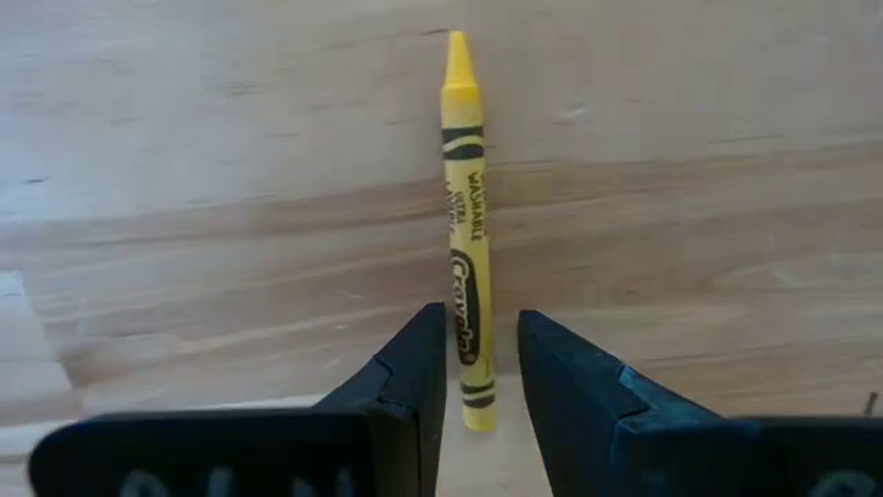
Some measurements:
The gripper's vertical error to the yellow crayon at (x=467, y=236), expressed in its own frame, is 2.3 cm up.
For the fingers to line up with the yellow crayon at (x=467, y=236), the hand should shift 0.6 cm to the left.
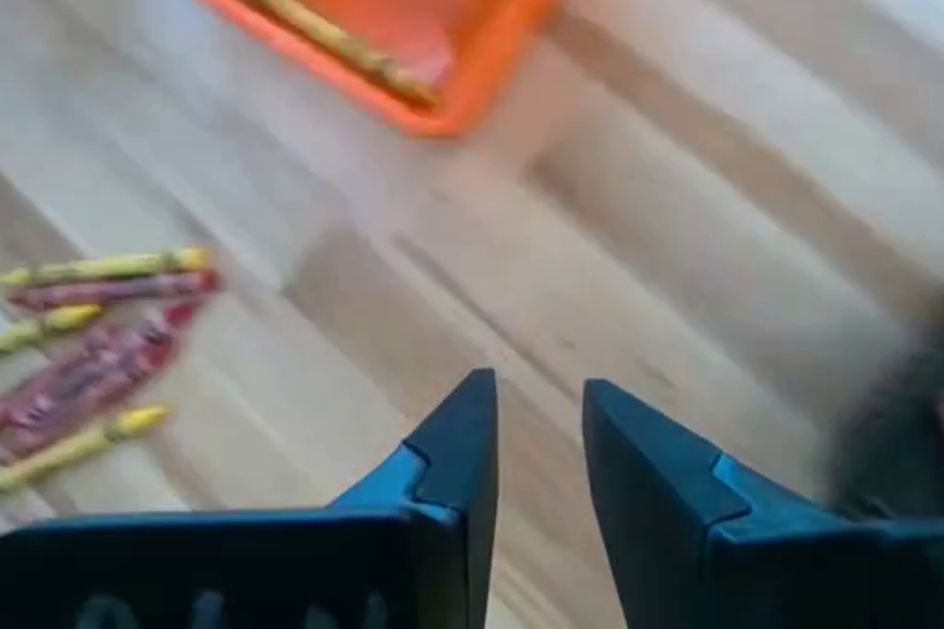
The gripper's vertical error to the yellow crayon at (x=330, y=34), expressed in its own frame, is 7.0 cm up.
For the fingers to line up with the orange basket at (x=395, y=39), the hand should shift 4.8 cm to the left.
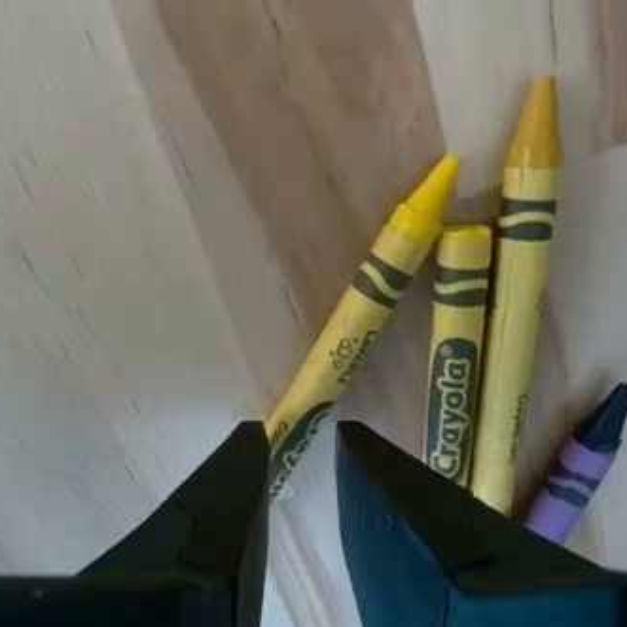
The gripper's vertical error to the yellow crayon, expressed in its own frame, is 2.8 cm up.
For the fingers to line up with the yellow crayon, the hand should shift 1.0 cm to the right.
